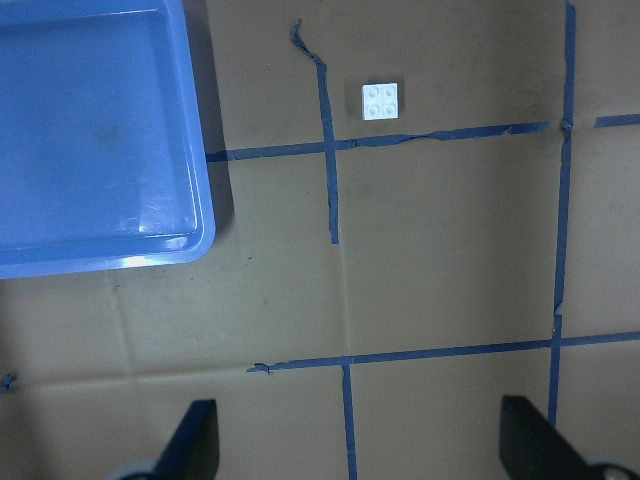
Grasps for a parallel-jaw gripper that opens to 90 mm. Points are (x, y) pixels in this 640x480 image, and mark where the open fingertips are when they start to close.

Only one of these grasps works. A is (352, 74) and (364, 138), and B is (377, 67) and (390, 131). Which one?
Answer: B

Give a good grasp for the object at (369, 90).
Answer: [[379, 65], [380, 137]]

